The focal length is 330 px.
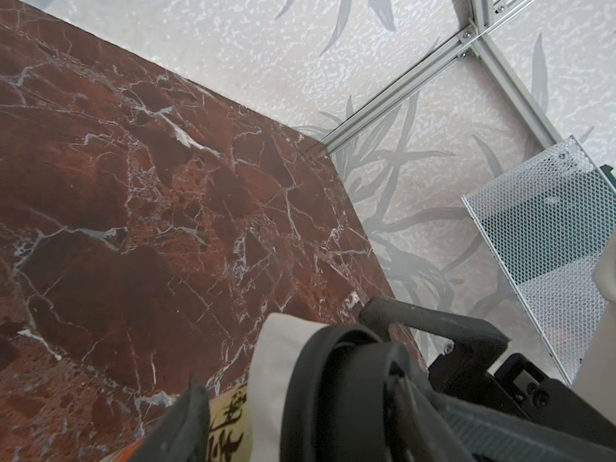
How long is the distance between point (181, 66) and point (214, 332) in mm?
348

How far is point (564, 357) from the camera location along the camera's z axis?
53.0cm

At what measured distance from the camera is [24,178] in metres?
0.220

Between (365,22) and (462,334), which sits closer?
(462,334)

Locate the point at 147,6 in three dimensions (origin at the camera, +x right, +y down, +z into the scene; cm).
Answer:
(-18.4, -24.1, 36.0)

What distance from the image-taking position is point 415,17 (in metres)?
0.581

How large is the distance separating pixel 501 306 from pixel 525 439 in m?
0.656

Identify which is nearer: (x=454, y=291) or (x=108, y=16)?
(x=108, y=16)

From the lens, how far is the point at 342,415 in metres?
0.086

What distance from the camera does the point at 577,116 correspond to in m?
0.601

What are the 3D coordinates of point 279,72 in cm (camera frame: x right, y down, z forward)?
(-5.0, -25.5, 55.3)

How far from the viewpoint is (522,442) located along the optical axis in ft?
0.311

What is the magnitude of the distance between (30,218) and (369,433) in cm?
24.5

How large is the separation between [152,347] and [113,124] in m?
0.196

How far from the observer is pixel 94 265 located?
235 millimetres

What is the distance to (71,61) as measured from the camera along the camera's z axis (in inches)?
11.58

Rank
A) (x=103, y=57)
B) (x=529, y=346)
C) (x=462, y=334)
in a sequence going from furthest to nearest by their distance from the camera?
(x=529, y=346) > (x=103, y=57) > (x=462, y=334)

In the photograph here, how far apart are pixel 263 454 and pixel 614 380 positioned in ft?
0.510

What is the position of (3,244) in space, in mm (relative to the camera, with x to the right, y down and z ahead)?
(-187, 7, 197)

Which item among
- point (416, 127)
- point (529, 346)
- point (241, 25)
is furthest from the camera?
point (416, 127)

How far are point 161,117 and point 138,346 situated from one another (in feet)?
0.774

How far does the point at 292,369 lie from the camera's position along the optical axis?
9.4cm
